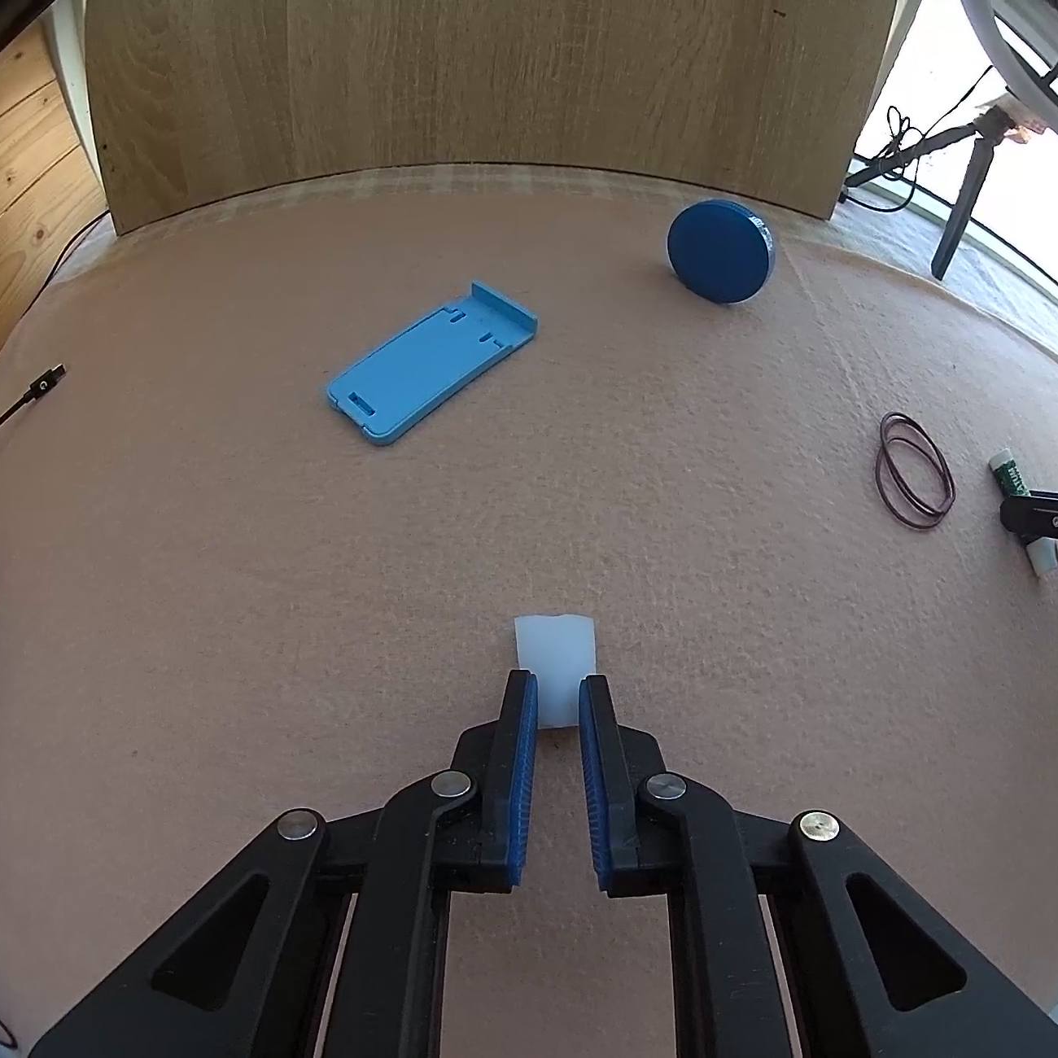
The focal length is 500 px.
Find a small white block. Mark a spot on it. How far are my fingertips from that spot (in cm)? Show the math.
Where the fingertips would meet: pixel (556, 685), depth ≈ 13.1 cm
Small white block: pixel (555, 648), depth ≈ 12.9 cm
Forward = object depth - fingertip depth = 12.9 - 13.1 = -0.2 cm
Right of the fingertips ≈ 0.0 cm
Down from the fingertips ≈ -1.0 cm
Total distance = sqrt(forward^2 + right^2 + down^2) = sqrt((-0.2)^2 + 0.0^2 + (-1.0)^2) = 1.0 cm
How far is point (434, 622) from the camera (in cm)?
13.9
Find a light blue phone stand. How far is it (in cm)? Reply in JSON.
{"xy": [433, 375], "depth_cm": 16.6}
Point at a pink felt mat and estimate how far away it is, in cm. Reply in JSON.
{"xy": [311, 611], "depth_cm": 13.6}
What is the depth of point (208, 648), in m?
0.127
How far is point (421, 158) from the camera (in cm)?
23.7
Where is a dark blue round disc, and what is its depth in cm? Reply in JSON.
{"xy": [722, 253], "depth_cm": 18.3}
